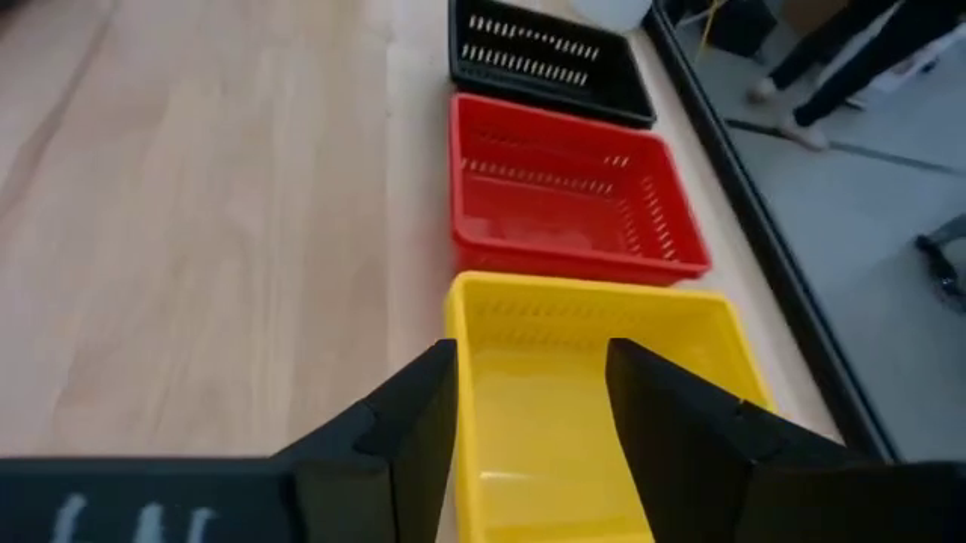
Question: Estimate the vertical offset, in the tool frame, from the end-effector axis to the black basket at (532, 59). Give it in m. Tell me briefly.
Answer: Shift 0.082m up.

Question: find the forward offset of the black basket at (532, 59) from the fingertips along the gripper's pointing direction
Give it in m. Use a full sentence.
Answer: Measured along the approach axis, the fingertips are short of the black basket at (532, 59) by 0.356m.

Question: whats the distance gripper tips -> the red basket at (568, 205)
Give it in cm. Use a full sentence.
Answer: From the end effector fingertips to the red basket at (568, 205) it is 25.6cm.

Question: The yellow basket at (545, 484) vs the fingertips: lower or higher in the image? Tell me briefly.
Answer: In the image, the yellow basket at (545, 484) appears lower than the fingertips.

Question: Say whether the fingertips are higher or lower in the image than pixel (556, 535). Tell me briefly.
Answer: In the image, the fingertips appear higher than pixel (556, 535).

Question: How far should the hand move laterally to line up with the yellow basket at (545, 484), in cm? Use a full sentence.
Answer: The lateral move that lines the hand up with the yellow basket at (545, 484) is 2.0cm right.

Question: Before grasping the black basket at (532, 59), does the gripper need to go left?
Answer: no

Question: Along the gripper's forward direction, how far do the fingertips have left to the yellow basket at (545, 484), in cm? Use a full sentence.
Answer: Depth-wise, along the approach, the yellow basket at (545, 484) lies in front of the fingers by 9.3cm.

